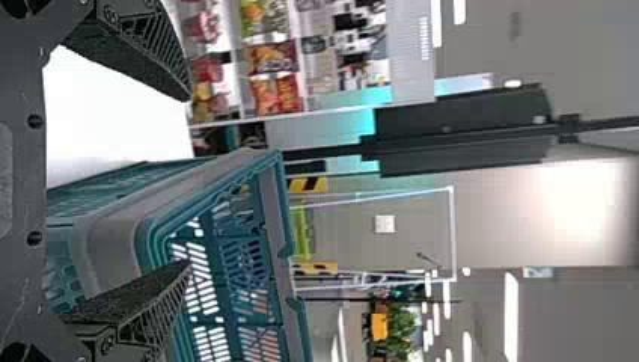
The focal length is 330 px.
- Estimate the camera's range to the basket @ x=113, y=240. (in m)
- It's about 0.22 metres away.
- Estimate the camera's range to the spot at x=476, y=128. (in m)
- It's about 1.32 metres away.
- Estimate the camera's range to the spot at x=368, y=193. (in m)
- It's about 2.19 metres away.
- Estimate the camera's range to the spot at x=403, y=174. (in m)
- It's about 1.53 metres away.
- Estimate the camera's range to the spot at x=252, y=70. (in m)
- It's about 1.45 metres away.
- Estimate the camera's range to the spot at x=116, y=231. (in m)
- It's about 0.22 metres away.
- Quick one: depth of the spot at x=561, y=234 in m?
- Around 2.06 metres.
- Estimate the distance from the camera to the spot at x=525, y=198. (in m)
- Its depth is about 2.05 metres.
